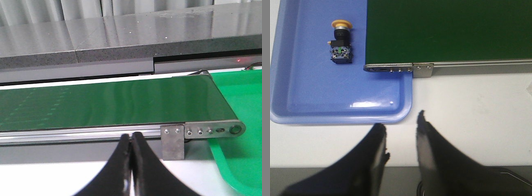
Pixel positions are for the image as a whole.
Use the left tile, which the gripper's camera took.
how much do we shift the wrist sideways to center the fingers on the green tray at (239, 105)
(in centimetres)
right by 22.3 centimetres
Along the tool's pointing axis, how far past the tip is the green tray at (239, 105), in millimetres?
290 millimetres
